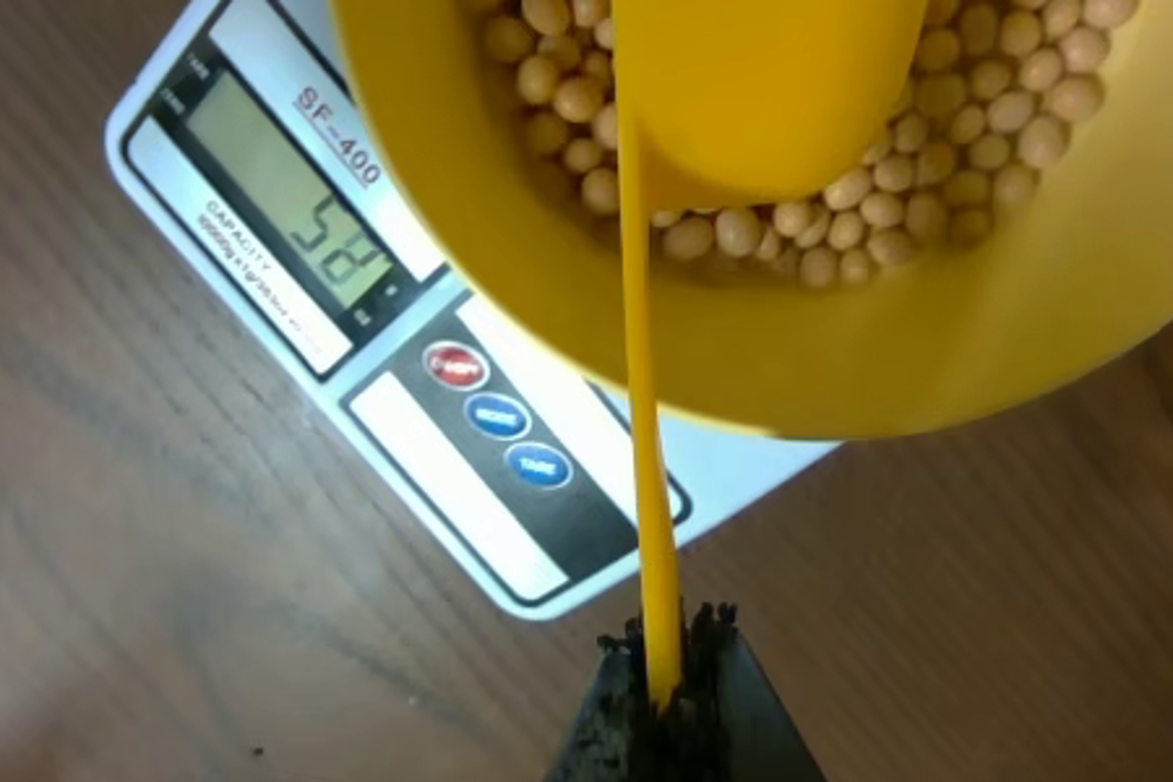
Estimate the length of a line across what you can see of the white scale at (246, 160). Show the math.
Actual span ≈ 15.2 cm
Edge pixels: (185, 10), (577, 604)
Apparent span = √((577 − 185)² + (604 − 10)²) = 712 px
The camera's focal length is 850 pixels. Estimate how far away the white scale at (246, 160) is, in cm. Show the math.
Depth = focal length × actual span / apparent span = 850 × 15.2 / 712 = 18.1 cm
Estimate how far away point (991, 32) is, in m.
0.124
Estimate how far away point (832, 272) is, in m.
0.139
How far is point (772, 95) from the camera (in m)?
0.106
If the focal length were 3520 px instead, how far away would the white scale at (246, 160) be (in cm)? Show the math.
Depth = focal length × actual span / apparent span = 3520 × 15.2 / 712 = 75.1 cm
